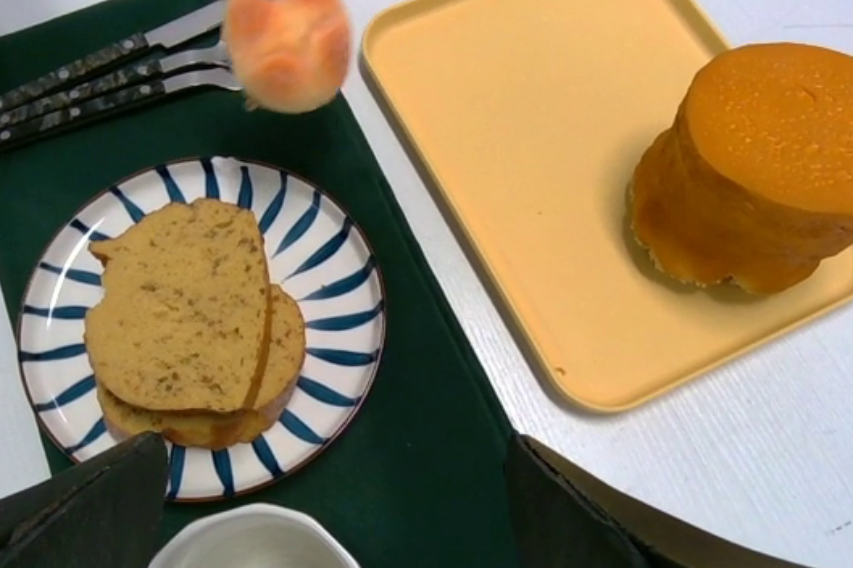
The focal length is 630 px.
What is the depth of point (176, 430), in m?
0.311
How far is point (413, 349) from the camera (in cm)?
34.4
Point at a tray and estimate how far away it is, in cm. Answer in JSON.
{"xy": [528, 94], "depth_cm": 40.9}
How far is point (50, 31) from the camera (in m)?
0.422
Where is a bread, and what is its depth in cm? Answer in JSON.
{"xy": [757, 187], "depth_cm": 29.3}
